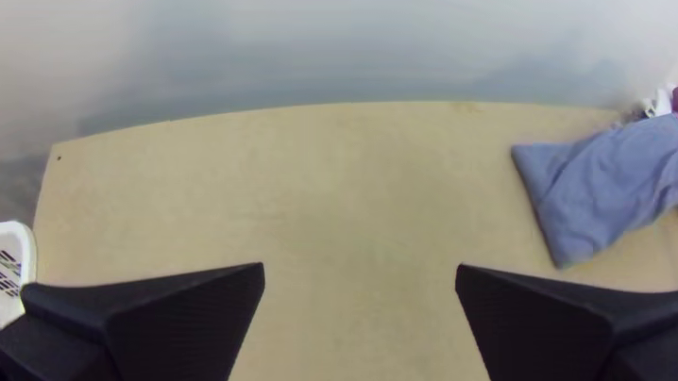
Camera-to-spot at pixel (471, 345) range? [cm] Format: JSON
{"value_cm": 27.6}
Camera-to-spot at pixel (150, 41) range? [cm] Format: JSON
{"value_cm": 37.5}
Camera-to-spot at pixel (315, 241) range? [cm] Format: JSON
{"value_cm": 31.3}
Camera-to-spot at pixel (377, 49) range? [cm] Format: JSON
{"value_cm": 48.0}
